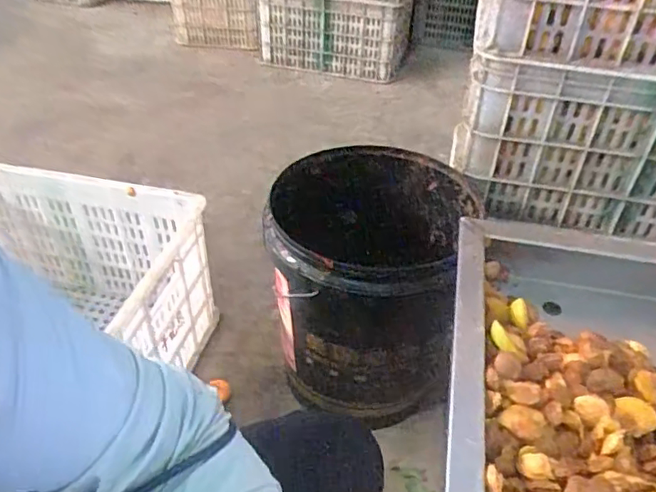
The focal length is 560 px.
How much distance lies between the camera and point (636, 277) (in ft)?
1.927

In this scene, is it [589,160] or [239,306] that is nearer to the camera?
[589,160]

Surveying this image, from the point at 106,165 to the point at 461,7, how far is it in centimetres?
125.1

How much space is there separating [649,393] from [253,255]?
0.828 meters

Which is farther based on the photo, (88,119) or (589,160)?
(88,119)

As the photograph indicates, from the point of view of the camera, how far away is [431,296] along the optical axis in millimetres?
704

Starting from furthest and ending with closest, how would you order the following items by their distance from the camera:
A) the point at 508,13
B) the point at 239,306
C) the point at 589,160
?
the point at 239,306 → the point at 589,160 → the point at 508,13

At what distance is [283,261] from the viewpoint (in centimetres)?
72.0

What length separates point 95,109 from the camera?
1.592 metres

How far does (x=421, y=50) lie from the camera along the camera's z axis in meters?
1.596

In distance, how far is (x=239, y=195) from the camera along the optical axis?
4.337 feet

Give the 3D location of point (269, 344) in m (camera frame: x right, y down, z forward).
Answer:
(-0.108, 0.181, 1.020)

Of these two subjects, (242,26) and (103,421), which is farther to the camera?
(242,26)

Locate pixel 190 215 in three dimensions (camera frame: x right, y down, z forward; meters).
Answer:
(-0.226, -0.050, 0.918)

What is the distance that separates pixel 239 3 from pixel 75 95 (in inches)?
26.94

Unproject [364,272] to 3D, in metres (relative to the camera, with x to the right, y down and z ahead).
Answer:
(0.045, 0.032, 0.684)

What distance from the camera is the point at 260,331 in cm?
105.7

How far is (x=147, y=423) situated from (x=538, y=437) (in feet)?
0.962

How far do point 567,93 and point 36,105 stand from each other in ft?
4.602

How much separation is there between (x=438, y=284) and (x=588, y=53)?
358 millimetres

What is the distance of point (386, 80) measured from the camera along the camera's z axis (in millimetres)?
1759

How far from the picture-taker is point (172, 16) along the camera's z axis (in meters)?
2.093

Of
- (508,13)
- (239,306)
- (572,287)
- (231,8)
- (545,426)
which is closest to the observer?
(545,426)
